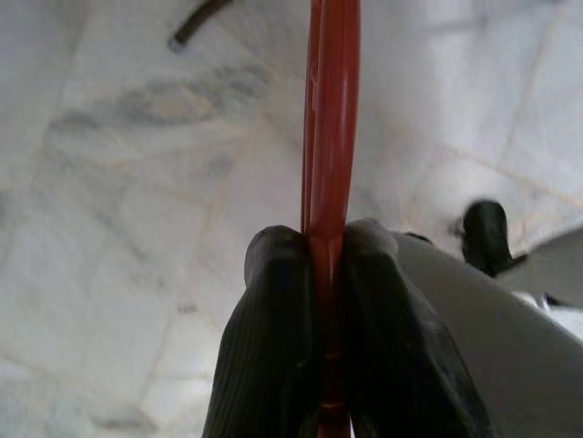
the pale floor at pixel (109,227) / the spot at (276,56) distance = 16.3 in
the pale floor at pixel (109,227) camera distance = 25.5 in
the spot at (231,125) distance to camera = 24.5 in
